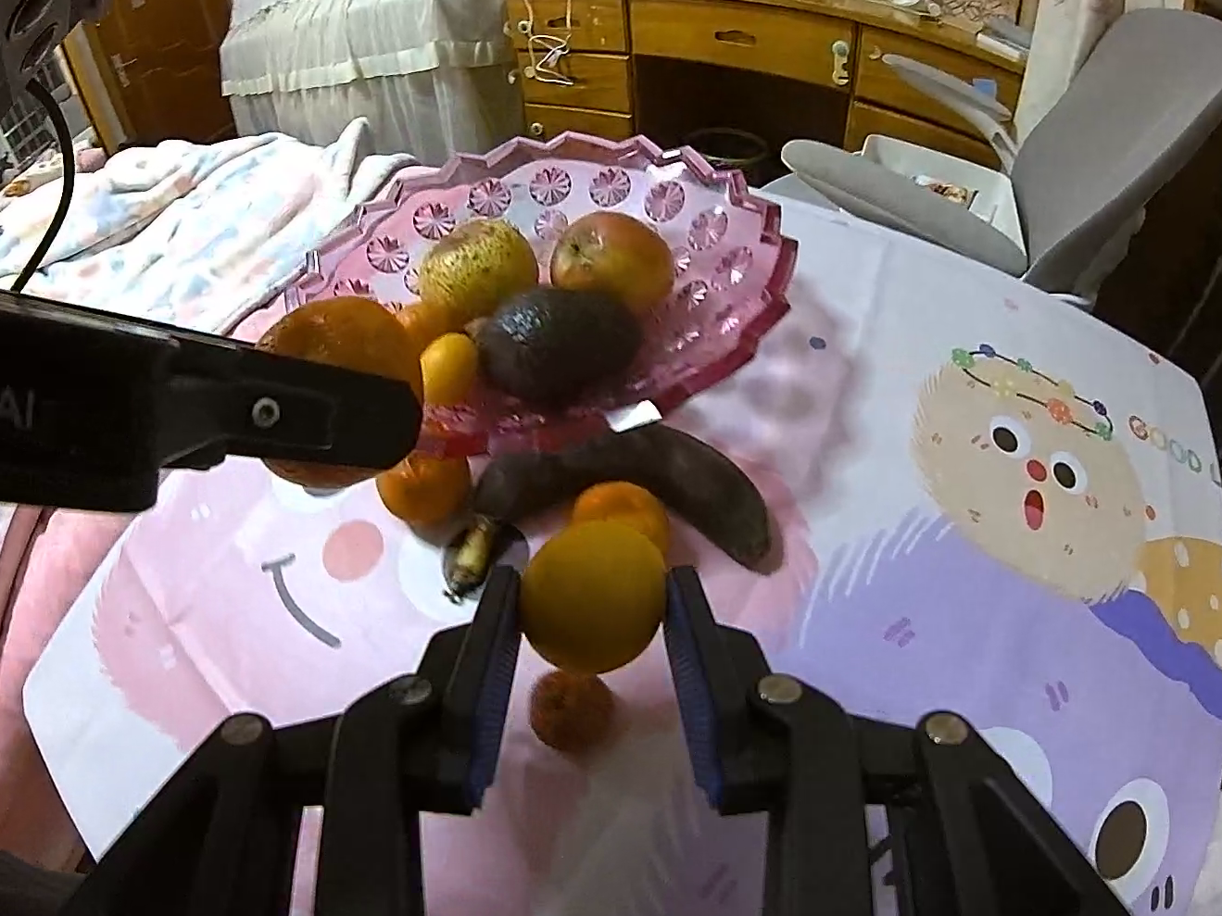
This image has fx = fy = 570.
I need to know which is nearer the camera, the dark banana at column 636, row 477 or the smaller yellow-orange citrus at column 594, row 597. the smaller yellow-orange citrus
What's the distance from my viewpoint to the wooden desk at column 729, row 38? 35.9in
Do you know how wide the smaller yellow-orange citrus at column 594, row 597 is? 1.2in
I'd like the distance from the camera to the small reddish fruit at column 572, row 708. 7.3in
